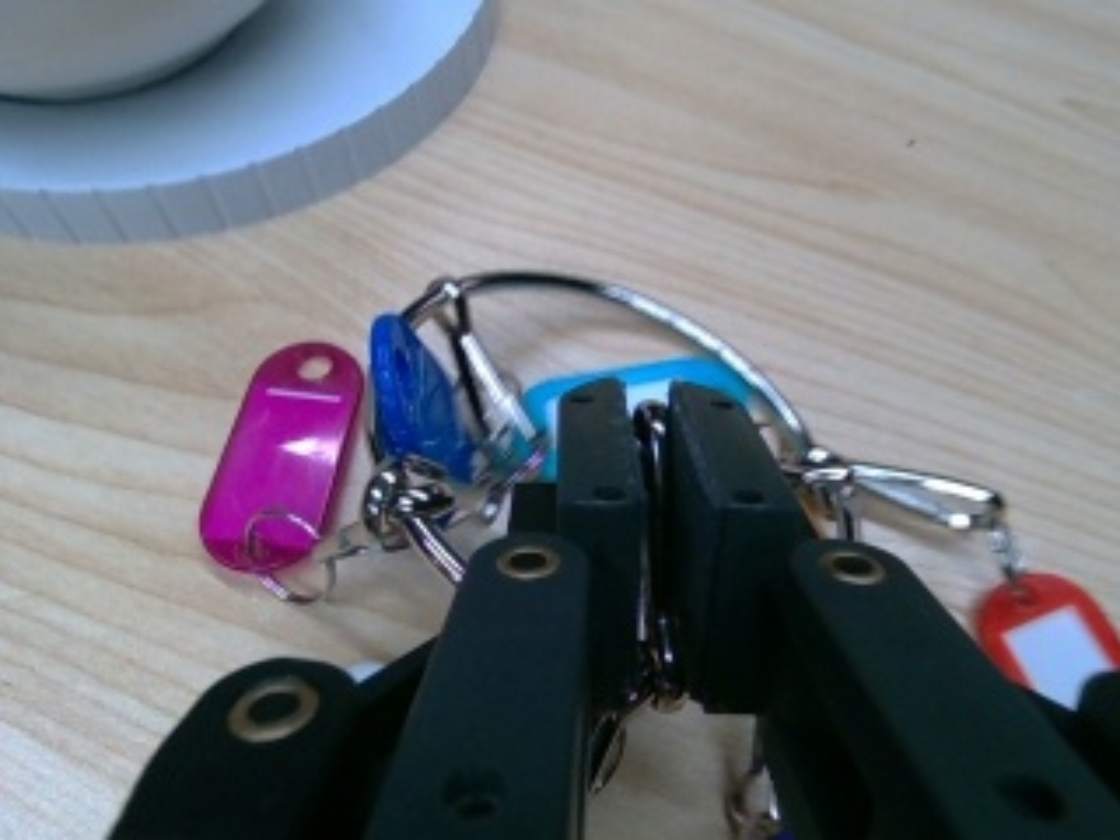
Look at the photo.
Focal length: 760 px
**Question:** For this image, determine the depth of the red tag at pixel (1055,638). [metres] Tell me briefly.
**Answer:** The red tag at pixel (1055,638) sits about 0.125 metres away.

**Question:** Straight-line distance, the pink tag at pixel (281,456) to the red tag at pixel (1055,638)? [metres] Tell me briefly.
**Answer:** roughly 0.134 metres

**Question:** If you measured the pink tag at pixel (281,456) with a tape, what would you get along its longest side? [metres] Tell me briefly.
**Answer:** 0.044 metres, roughly.

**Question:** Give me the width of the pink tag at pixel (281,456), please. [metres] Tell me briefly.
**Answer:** Somewhere near 0.023 metres.

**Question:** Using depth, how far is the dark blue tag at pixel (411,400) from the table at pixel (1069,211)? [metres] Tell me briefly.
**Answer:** Roughly 0.170 metres in a straight line.

